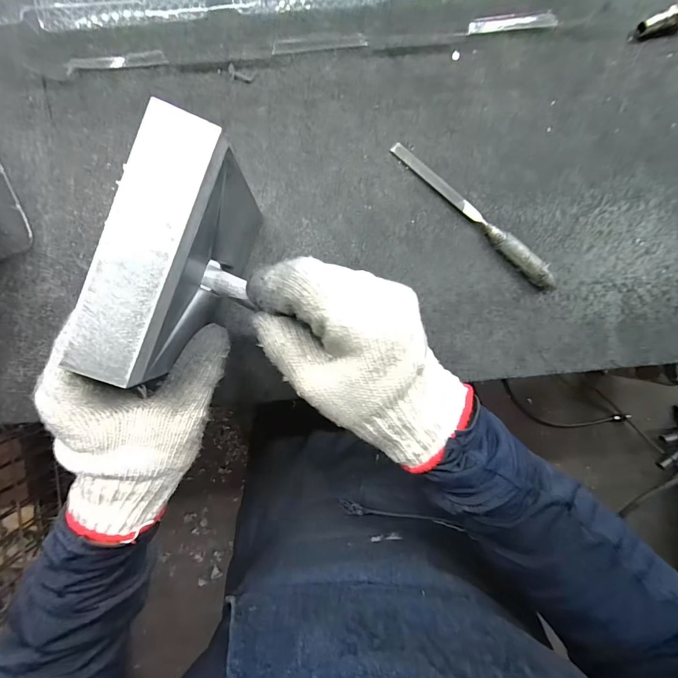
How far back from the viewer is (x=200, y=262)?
0.20 meters

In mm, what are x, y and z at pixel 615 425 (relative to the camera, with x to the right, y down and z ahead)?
(868, 272, 1116)

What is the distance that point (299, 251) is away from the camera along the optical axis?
0.30 m

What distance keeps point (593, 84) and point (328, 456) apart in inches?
17.00

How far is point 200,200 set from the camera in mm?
168

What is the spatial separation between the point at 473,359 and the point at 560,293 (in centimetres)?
9.7

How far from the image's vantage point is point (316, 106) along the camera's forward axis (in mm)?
293

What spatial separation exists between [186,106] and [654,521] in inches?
65.96

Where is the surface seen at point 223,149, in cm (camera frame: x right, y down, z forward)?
(-5.5, -9.0, 16.9)

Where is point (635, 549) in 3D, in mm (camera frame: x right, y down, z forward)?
(186, 132, 223)

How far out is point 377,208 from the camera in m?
0.30

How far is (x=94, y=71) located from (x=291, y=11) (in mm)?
165

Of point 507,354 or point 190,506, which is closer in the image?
point 507,354

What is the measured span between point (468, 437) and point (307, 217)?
21.0 cm

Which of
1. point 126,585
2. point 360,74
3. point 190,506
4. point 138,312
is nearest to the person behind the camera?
point 138,312

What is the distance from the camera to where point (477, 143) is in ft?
0.99

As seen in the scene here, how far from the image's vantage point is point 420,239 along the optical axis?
0.30m

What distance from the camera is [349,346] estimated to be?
0.18m

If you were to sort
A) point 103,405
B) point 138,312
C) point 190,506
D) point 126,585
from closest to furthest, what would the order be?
1. point 138,312
2. point 103,405
3. point 126,585
4. point 190,506

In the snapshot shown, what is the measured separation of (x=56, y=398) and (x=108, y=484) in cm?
6.3

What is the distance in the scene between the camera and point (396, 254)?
0.992 feet

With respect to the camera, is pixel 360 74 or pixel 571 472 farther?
pixel 571 472

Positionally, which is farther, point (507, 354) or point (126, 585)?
point (507, 354)
